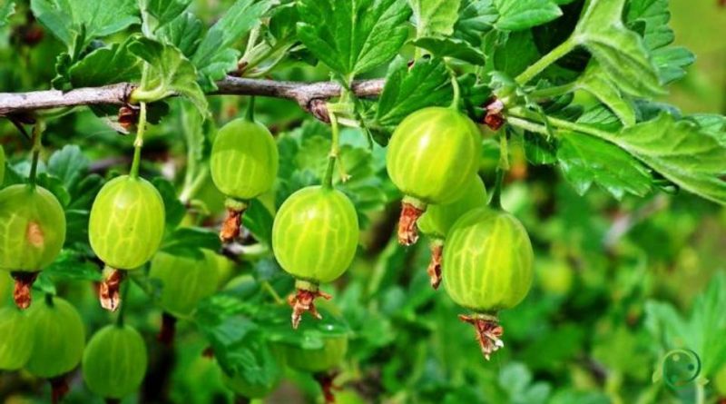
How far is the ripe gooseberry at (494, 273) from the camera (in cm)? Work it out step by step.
Opposite edges: (488, 205), (488, 359)
True size: about 2.9 cm
Size in the image = 359 - 205 = 154 px
Focal length: about 1720 px
Depth = focal length * true size / size in the image = 1720 * 2.9 / 154 = 32.4 cm
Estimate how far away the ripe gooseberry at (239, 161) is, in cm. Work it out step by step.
Opposite edges: (254, 98), (224, 242)
True size: about 2.9 cm
Size in the image = sqrt((254 - 224)^2 + (242 - 98)^2) = 147 px
Depth = focal length * true size / size in the image = 1720 * 2.9 / 147 = 33.9 cm
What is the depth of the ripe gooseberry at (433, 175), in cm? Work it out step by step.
Opposite edges: (415, 111), (414, 243)
True size: about 2.4 cm
Size in the image = sqrt((415 - 414)^2 + (243 - 111)^2) = 132 px
Depth = focal length * true size / size in the image = 1720 * 2.4 / 132 = 31.3 cm
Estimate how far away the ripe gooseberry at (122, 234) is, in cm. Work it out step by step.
Opposite edges: (115, 177), (114, 311)
True size: about 2.6 cm
Size in the image = sqrt((115 - 114)^2 + (311 - 177)^2) = 134 px
Depth = focal length * true size / size in the image = 1720 * 2.6 / 134 = 33.4 cm
